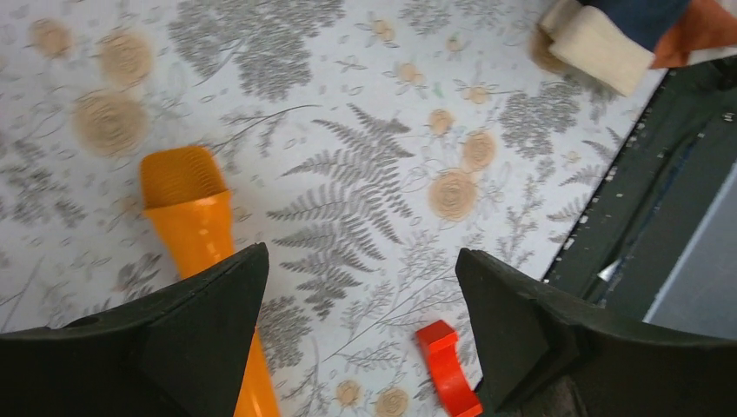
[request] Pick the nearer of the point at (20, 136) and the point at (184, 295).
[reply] That would be the point at (184, 295).
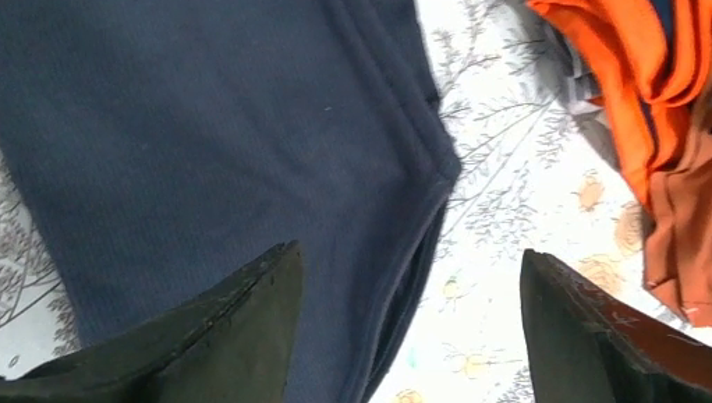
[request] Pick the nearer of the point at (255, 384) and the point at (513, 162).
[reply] That would be the point at (255, 384).
